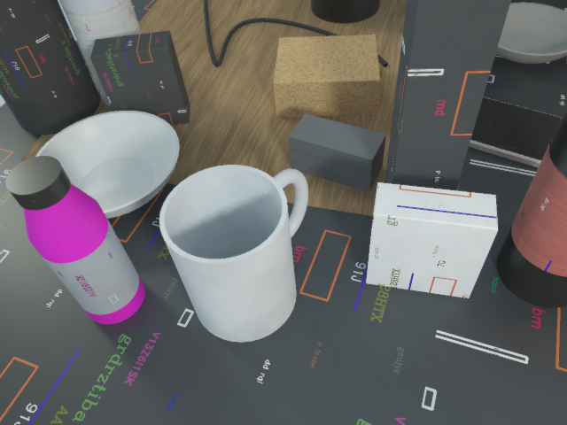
Quick one: depth of the box seen at column 327, row 76? Report lengths in centimetres. Return JSON. Answer: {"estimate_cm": 46.2}
The bottle seen at column 76, row 240 — depth? Report lengths in centimetres. Return JSON. Answer: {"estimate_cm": 28.7}
If you measured straight from the block seen at column 337, row 151 to the box seen at column 327, row 76 with a ruler, what would you get? Report lengths in centimetres. Return JSON. Answer: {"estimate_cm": 9.9}
